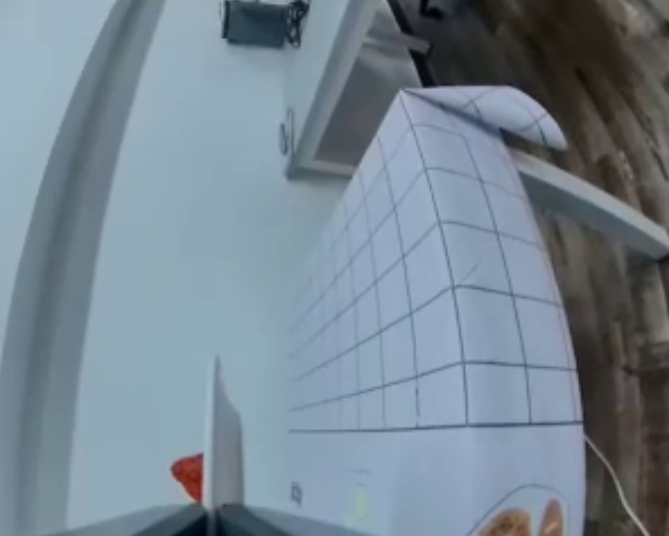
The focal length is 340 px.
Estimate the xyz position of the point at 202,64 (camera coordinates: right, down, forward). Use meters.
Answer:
(-0.453, -0.815, 1.199)

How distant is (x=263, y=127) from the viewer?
1157mm

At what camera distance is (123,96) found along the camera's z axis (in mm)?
1029

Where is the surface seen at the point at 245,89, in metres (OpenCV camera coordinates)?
(-0.291, -0.675, 1.207)

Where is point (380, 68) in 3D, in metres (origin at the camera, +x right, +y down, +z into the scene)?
(0.241, -0.872, 1.507)

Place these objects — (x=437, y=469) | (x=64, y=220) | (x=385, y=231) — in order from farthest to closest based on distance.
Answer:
(x=64, y=220) → (x=385, y=231) → (x=437, y=469)

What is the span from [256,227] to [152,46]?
94.2 cm

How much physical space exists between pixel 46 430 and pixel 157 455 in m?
0.308

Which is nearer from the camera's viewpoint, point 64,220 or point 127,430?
point 127,430

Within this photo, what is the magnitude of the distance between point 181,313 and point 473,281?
0.735 metres

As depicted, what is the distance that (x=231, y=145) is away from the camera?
1.084m

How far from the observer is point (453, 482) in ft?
0.803

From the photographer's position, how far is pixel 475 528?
0.222 metres

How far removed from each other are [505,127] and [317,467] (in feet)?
1.851

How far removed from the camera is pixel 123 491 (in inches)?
23.54

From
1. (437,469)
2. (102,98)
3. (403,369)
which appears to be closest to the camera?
(437,469)

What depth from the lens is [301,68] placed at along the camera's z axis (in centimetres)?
101.5

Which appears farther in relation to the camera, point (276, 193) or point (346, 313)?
point (276, 193)

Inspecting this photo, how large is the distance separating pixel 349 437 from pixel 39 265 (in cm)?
87.1

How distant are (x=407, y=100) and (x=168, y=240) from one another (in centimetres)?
73.4

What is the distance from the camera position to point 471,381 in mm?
270

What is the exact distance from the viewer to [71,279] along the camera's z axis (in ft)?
2.430

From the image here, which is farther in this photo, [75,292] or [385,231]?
[75,292]
